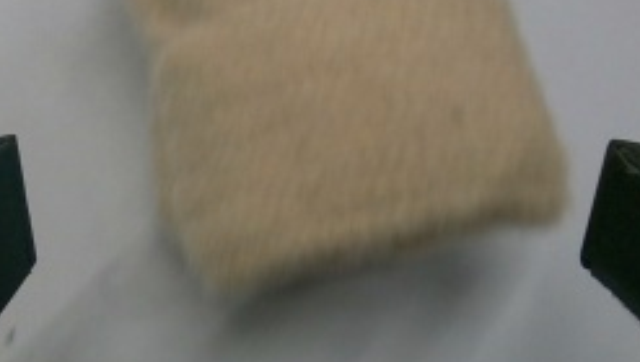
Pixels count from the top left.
Operator: Give the depth of point (410, 319) relative to the camera.
Robot: 13.2 centimetres
Operator: From the camera, how far is point (76, 84)?
Robot: 14.1 centimetres
Operator: Let me know the depth of point (151, 148).
Robot: 13.8 centimetres
Operator: What depth would a depth sensor at the camera report for point (50, 1)?
Robot: 15.0 centimetres
Operator: How much is the distance from point (76, 84) to point (413, 234)?
Robot: 9.4 centimetres
Operator: What's the depth to point (413, 234)?
Robot: 10.8 centimetres
